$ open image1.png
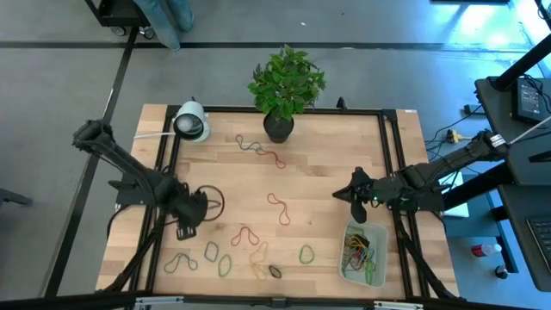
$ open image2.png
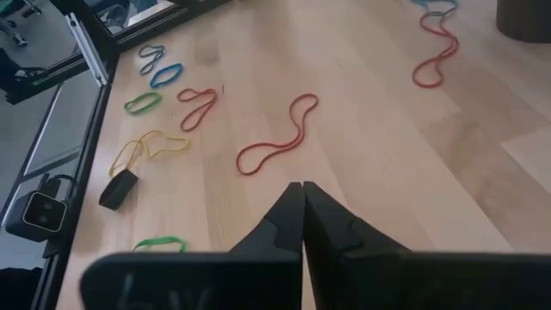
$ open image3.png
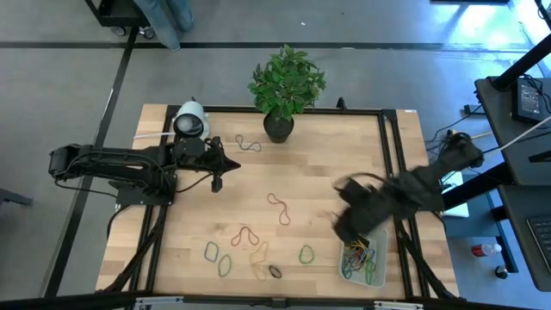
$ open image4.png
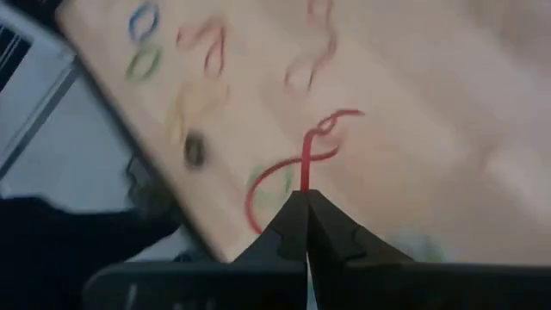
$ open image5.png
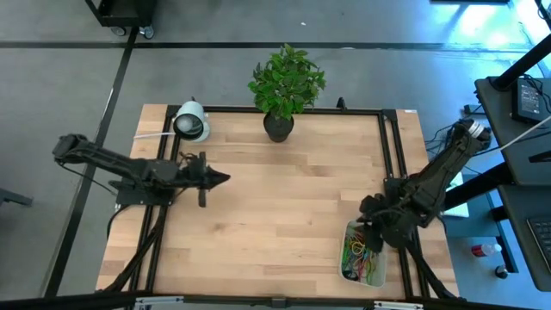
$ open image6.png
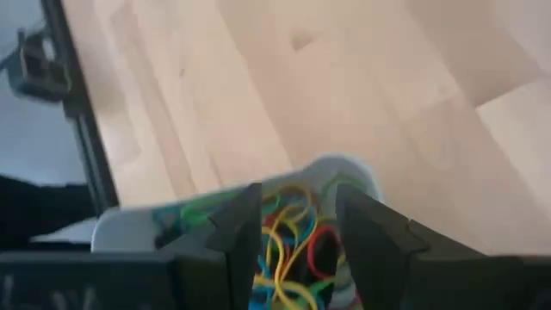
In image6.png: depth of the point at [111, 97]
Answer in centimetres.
The camera is 31.9 centimetres from the point at [111, 97].

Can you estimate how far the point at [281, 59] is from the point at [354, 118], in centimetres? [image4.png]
12.2 centimetres

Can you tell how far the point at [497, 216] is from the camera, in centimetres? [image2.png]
Somewhere near 21.3 centimetres.

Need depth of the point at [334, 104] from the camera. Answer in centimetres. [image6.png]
Close to 23.6 centimetres.

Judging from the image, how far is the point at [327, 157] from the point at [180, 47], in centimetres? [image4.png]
I get 27.2 centimetres.

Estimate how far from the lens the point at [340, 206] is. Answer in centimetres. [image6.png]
It's 10.1 centimetres away.

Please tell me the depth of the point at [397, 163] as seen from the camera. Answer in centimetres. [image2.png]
I'd say 26.5 centimetres.

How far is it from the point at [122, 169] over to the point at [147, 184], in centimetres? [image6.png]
Roughly 3.9 centimetres in a straight line.

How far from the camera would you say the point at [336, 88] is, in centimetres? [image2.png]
It's roughly 34.9 centimetres from the lens.

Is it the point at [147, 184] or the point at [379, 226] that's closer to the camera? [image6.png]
The point at [379, 226], I think.

